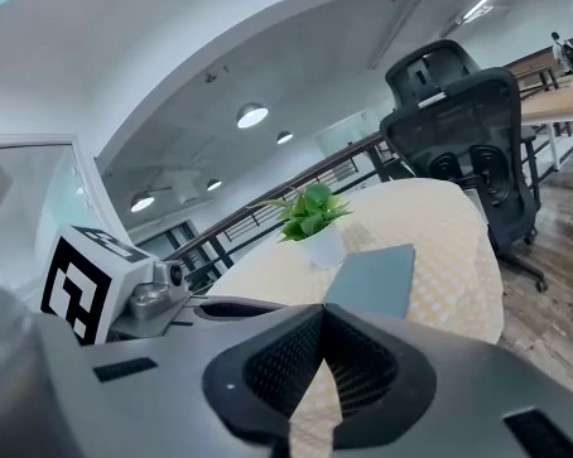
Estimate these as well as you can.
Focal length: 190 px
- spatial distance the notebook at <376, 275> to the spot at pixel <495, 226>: 64.2 cm
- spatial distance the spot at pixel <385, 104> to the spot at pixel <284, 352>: 676.4 cm
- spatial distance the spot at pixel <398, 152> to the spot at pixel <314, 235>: 56.8 cm
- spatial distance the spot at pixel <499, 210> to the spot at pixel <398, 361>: 85.4 cm
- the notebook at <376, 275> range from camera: 29.0 cm
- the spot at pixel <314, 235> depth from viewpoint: 38.4 cm
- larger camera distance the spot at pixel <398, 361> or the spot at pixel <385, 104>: The spot at pixel <385, 104>
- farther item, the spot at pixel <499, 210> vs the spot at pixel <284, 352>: The spot at pixel <499, 210>
